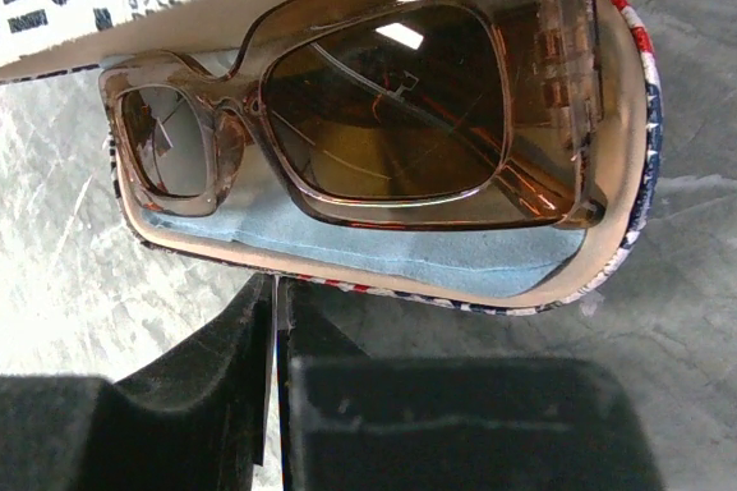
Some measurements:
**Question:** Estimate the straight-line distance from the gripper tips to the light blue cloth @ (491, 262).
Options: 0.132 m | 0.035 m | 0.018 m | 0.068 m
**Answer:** 0.068 m

